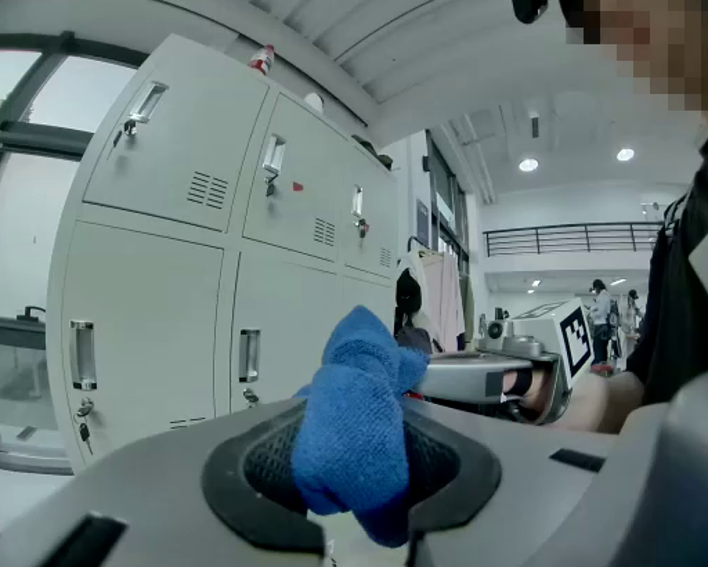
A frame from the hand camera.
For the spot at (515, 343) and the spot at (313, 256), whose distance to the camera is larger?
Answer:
the spot at (313, 256)
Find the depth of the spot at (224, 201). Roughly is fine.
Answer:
349 millimetres
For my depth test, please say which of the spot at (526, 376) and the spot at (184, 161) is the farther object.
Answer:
the spot at (184, 161)
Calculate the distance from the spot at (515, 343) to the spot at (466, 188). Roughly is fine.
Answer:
5943 millimetres
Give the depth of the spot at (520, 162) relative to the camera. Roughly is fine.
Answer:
3803 millimetres
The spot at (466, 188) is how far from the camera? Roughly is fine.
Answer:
4809 millimetres
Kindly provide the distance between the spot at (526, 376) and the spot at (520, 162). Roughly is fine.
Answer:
5999 millimetres
